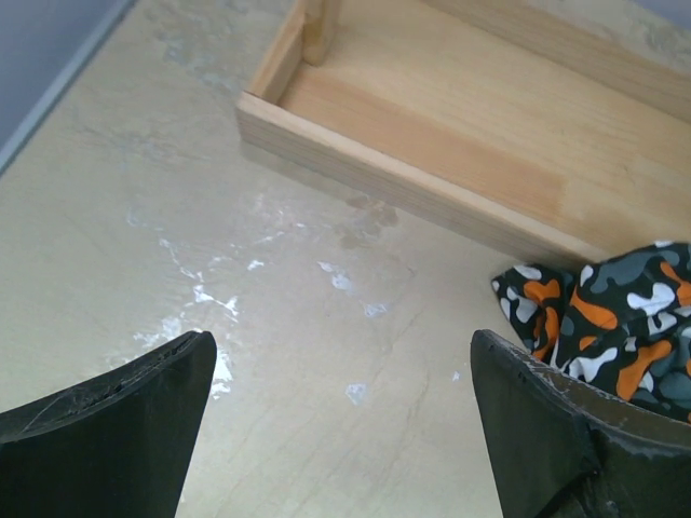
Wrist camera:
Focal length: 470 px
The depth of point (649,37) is 505 millimetres.
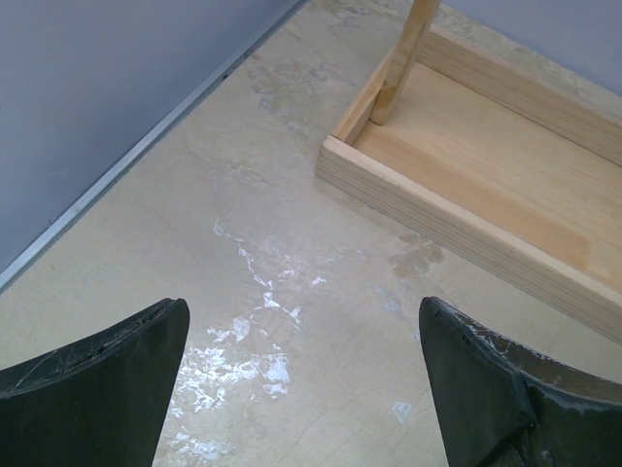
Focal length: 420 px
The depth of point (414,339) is 376 millimetres.
